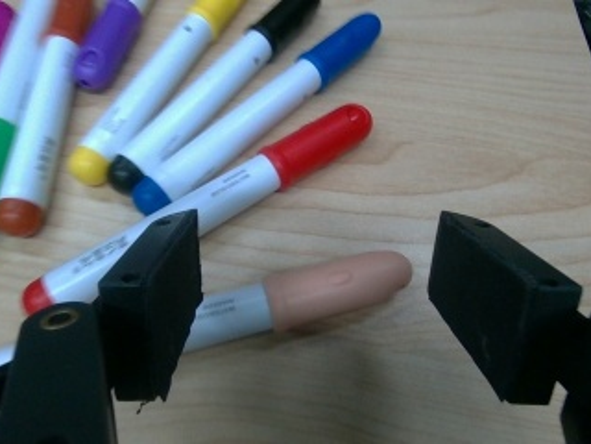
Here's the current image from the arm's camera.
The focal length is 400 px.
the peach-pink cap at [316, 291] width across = 0.016 m
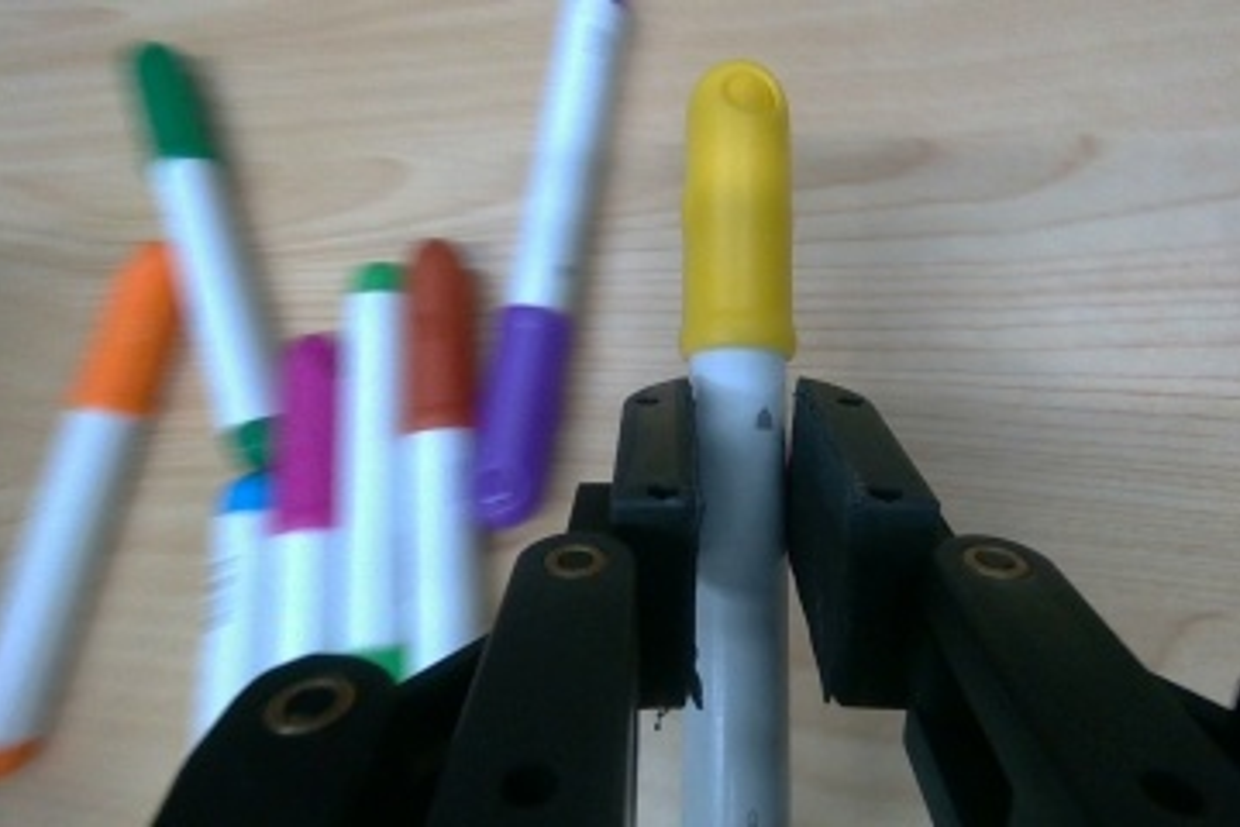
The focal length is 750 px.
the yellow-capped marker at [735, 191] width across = 0.015 m
